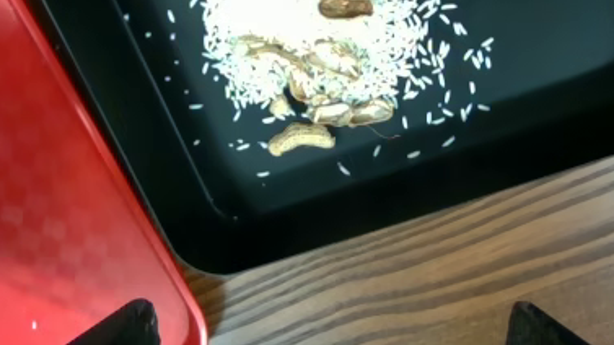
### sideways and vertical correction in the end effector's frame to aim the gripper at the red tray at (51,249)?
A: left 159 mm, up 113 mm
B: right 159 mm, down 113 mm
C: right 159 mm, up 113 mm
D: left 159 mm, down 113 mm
D

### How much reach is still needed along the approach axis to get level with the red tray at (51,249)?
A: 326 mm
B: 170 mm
B

